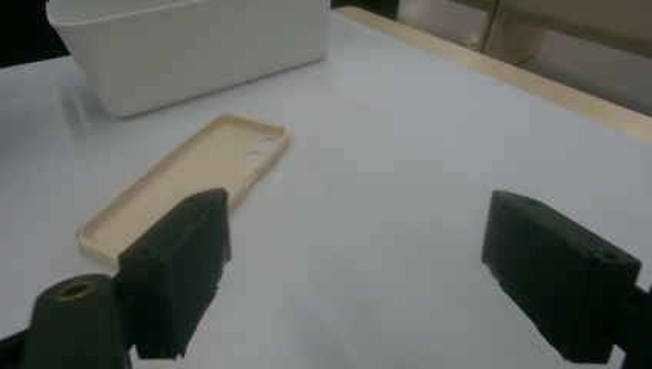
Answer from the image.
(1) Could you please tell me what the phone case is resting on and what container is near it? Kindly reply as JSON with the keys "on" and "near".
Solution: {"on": "white tabletop", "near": "white bin"}
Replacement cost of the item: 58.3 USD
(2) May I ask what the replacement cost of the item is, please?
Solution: 58.3 USD
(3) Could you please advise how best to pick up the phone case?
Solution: Grip it gently across its narrow sides.
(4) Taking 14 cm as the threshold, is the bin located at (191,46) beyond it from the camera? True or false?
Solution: true
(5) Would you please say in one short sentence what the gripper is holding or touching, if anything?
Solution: The gripper is open and isn't holding anything.
